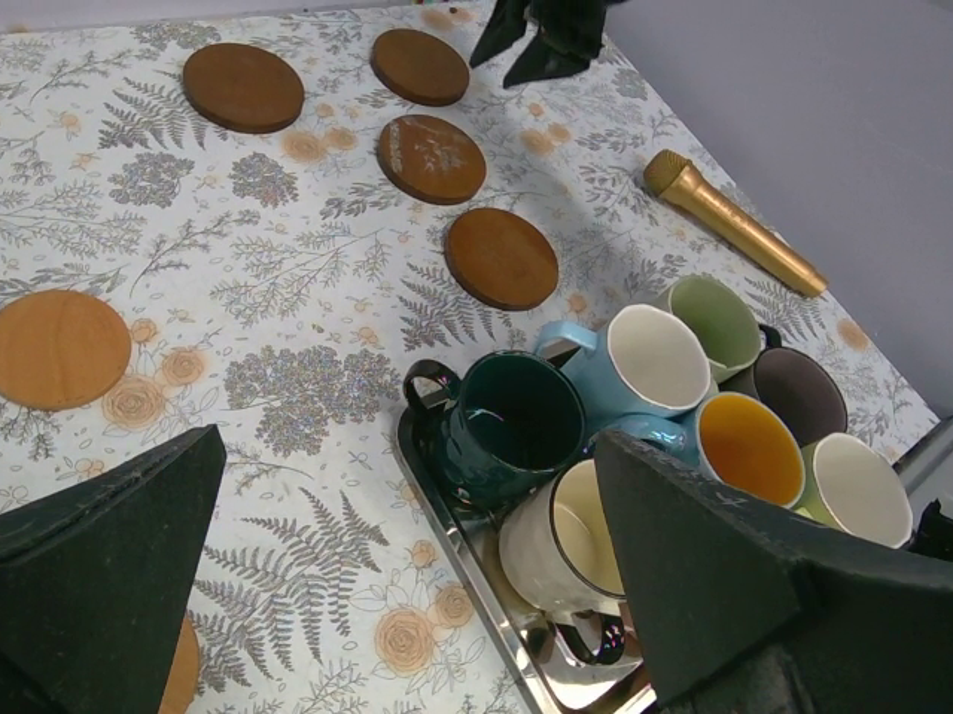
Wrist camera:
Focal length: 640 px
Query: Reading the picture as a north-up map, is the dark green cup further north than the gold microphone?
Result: no
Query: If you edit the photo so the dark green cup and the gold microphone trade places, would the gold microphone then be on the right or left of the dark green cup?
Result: left
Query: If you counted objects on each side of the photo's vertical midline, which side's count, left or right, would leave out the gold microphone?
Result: left
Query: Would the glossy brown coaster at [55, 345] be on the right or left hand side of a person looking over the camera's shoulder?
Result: left
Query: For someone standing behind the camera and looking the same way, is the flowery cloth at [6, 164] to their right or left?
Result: left
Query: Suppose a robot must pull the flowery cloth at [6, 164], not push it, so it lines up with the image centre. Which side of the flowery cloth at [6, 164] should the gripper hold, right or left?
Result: right
